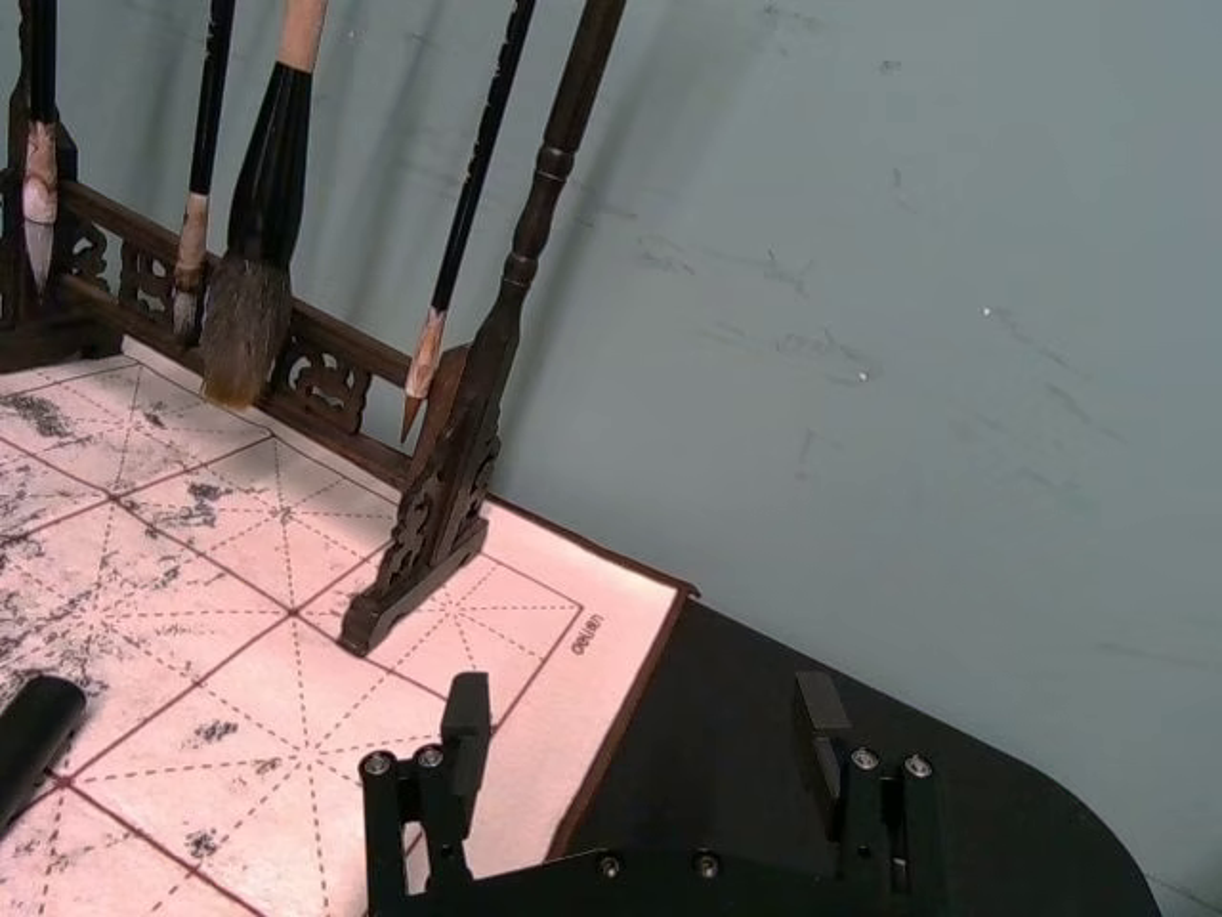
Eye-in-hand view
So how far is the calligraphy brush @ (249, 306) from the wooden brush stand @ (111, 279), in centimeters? 21.1
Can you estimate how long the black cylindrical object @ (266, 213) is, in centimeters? 7.3
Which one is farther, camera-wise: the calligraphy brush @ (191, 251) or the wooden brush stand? wooden brush stand
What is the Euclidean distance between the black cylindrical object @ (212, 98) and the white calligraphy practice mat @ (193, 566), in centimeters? 19.2
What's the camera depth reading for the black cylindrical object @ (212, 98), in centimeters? 29.6
